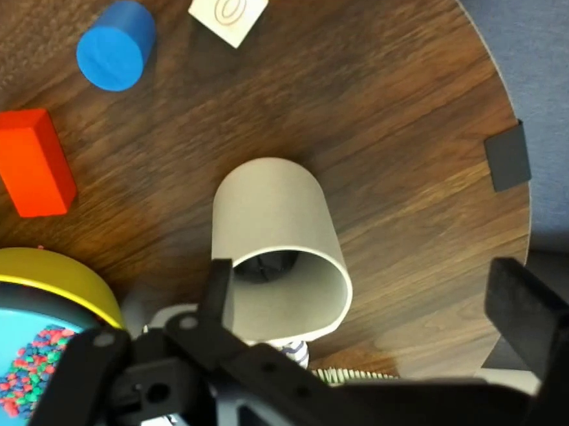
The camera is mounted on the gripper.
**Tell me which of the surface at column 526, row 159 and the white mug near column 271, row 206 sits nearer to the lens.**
white mug near column 271, row 206

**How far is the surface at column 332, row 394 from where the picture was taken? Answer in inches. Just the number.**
3.3

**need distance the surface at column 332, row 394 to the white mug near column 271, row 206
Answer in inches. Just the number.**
7.6

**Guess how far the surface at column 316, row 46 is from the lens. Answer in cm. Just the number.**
28.5

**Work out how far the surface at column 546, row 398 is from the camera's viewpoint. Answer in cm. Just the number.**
8.3

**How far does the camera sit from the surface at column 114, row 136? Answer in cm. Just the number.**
30.3

